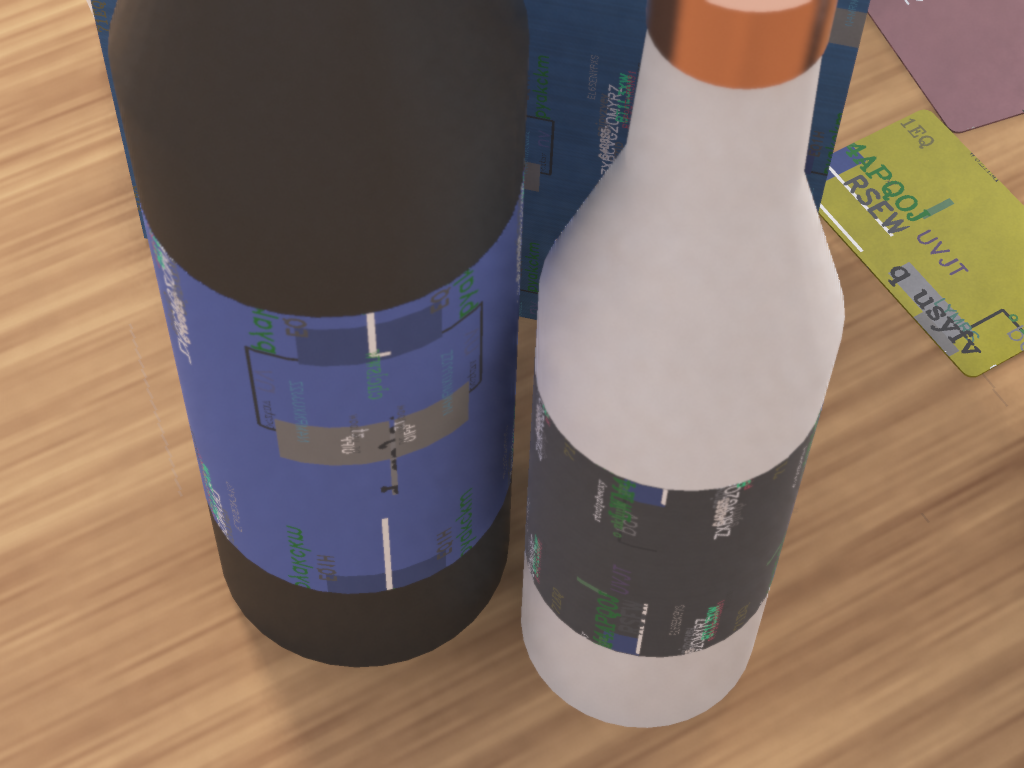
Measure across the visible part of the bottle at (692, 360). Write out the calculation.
True span ≈ 5.8 cm
Edges: (535, 352), (832, 369)
Apparent span = √((832 − 535)² + (369 − 352)²) = 297 px
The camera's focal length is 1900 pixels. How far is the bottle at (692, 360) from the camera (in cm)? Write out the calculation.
Depth = focal length × true span / apparent span = 1900 × 5.8 / 297 = 37.1 cm
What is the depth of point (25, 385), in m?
0.522
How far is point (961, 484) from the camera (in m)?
0.510
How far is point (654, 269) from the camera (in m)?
0.337
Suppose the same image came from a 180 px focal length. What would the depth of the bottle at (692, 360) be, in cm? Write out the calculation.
Depth = focal length × true span / apparent span = 180 × 5.8 / 297 = 3.5 cm
